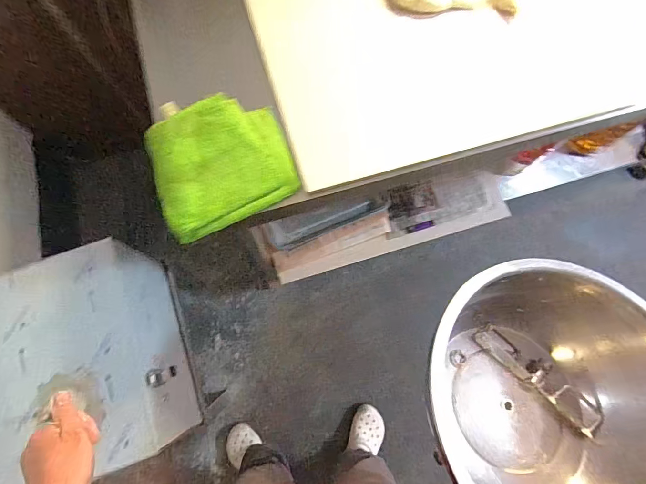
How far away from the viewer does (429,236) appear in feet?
3.967

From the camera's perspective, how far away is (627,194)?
5.129 feet

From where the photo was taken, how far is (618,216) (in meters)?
1.645

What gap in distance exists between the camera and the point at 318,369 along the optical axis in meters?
1.331

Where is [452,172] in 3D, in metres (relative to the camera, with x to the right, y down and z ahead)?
(0.447, -0.241, 1.204)

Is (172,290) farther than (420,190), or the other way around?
(420,190)

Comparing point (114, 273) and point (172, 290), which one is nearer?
point (114, 273)

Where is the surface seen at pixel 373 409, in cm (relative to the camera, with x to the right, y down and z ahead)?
(17.9, 59.5, 123.1)

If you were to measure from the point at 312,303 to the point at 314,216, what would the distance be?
0.423 m

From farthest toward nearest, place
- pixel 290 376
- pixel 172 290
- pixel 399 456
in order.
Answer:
pixel 290 376 → pixel 399 456 → pixel 172 290

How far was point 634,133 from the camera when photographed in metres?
1.331

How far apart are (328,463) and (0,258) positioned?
1297 millimetres

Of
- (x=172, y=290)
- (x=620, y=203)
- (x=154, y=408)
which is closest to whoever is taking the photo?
(x=154, y=408)

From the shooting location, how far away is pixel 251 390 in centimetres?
130.4

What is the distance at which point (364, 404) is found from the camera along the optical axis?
4.175 feet

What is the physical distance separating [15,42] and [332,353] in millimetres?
1602

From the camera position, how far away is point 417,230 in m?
1.203

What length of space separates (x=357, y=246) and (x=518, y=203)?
2.515 feet

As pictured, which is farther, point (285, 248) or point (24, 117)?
point (24, 117)

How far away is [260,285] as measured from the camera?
4.511ft

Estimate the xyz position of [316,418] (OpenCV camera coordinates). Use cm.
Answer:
(-2.3, 65.2, 127.9)

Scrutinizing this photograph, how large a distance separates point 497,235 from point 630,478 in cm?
100.9

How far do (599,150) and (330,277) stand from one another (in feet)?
3.511
